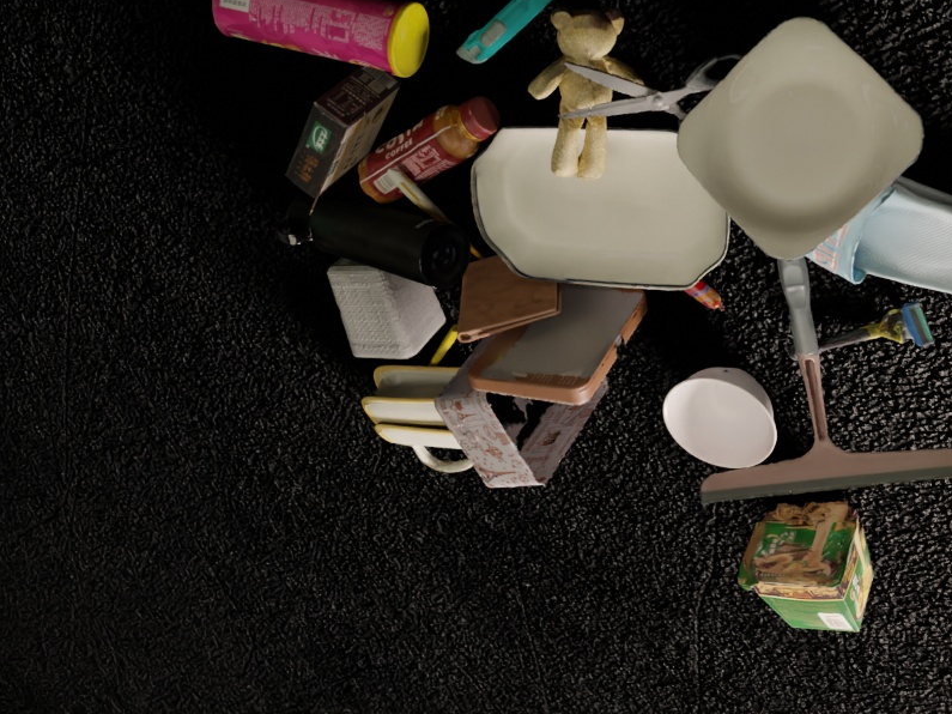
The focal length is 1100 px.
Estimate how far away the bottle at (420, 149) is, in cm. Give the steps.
Edge pixels: (360, 186), (496, 108)
Real span across the view ~ 16.0 cm
Span in pixels = sqrt((496 - 360)**2 + (186 - 108)**2) = 157 px
Depth = focal length * real span / span in pixels = 1100 * 16.0 / 157 = 112.1 cm
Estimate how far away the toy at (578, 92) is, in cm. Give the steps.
Edge pixels: (610, 11), (557, 176)
Real span across the view ~ 15.5 cm
Span in pixels = sqrt((610 - 557)**2 + (176 - 11)**2) = 173 px
Depth = focal length * real span / span in pixels = 1100 * 15.5 / 173 = 98.6 cm
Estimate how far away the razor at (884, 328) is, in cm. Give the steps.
Edge pixels: (819, 342), (934, 339)
Real span across the view ~ 10.9 cm
Span in pixels = sqrt((934 - 819)**2 + (342 - 339)**2) = 115 px
Depth = focal length * real span / span in pixels = 1100 * 10.9 / 115 = 104.3 cm
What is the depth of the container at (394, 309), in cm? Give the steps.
Edge pixels: (339, 312), (444, 312)
Real span across the view ~ 12.0 cm
Span in pixels = 444 - 339 = 105 px
Depth = focal length * real span / span in pixels = 1100 * 12.0 / 105 = 125.7 cm
